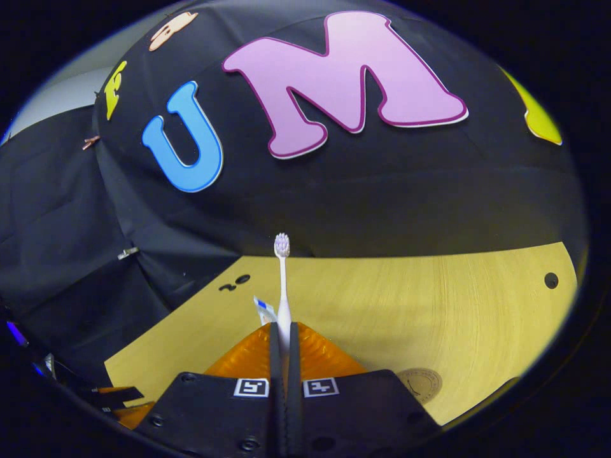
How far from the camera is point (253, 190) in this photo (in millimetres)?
477

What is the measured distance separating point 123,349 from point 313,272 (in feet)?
1.920

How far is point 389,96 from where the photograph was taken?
240 millimetres

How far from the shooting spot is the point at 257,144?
1.267 feet

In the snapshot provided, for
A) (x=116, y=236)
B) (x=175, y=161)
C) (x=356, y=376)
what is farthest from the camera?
(x=116, y=236)

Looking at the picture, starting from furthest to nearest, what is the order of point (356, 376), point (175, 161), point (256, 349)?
point (175, 161)
point (256, 349)
point (356, 376)

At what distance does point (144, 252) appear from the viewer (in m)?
0.760

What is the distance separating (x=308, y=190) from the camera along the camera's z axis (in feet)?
1.396

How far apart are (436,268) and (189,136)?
67.5 centimetres

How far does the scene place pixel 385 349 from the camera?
0.246m

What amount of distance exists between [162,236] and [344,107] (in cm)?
85.9

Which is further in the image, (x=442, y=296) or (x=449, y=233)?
(x=449, y=233)

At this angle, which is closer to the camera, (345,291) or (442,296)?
(442,296)

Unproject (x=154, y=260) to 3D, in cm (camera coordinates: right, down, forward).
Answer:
(-70.9, 16.7, 77.3)

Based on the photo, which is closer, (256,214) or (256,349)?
(256,349)

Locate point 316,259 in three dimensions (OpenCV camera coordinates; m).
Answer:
(0.033, 0.097, 0.582)

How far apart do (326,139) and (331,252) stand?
1.057 feet

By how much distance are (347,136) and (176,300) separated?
3.526ft

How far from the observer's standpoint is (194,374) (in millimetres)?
54

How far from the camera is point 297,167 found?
397mm

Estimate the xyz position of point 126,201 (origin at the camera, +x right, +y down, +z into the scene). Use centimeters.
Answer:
(-82.4, -15.7, 68.7)

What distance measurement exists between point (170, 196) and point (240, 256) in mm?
353

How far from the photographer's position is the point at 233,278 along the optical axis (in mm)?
601
